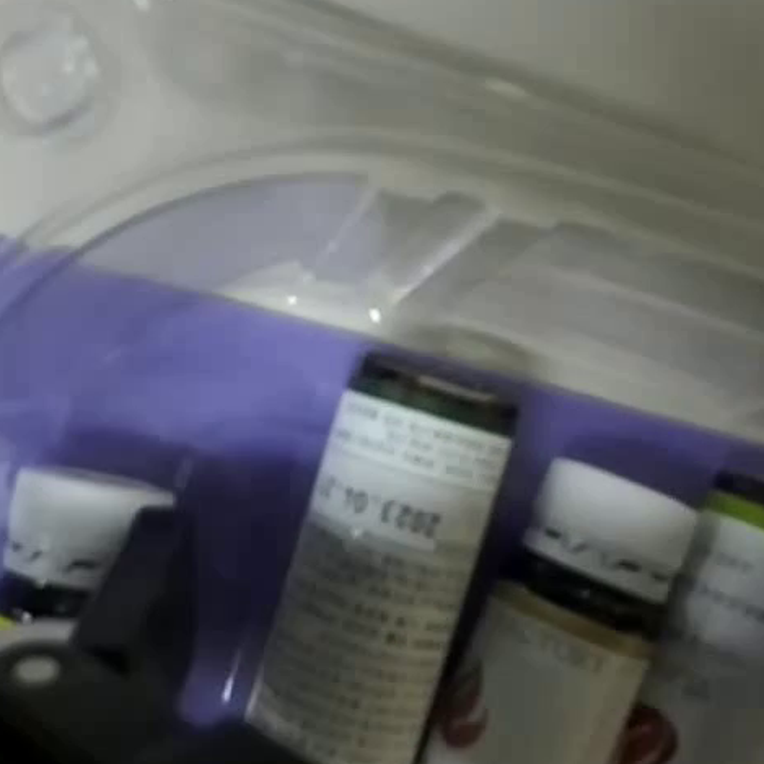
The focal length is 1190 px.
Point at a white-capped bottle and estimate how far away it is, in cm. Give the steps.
Position in the image: (548, 675)
Opposite edges: (475, 630), (636, 696)
Apparent size = √((636 − 475)² + (696 − 630)²) = 174 px
Actual size ≈ 2.3 cm
Depth = focal length × actual size / apparent size = 1190 × 2.3 / 174 = 15.7 cm
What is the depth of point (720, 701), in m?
0.161
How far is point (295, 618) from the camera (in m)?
0.163
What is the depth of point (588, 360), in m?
0.184
